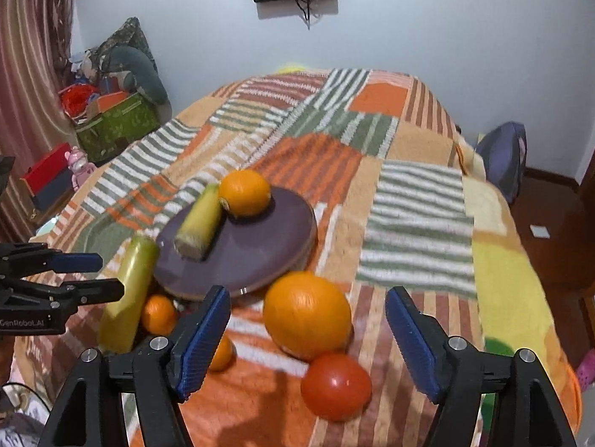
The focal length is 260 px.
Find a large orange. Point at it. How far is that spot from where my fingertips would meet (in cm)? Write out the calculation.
Where the fingertips would meet: pixel (308, 297), depth ≈ 12.9 cm
Large orange: pixel (305, 312), depth ≈ 16.1 cm
Forward = object depth - fingertip depth = 16.1 - 12.9 = 3.2 cm
Right of the fingertips ≈ -0.2 cm
Down from the fingertips ≈ 1.9 cm
Distance = sqrt(forward^2 + right^2 + down^2) = sqrt(3.2^2 + (-0.2)^2 + 1.9^2) = 3.7 cm
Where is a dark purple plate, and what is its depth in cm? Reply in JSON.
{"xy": [251, 251], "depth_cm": 27.3}
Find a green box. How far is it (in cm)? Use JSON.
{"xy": [129, 120], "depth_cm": 122.1}
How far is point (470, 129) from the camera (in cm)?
121.9
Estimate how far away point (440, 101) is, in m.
1.163
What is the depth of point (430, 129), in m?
0.459
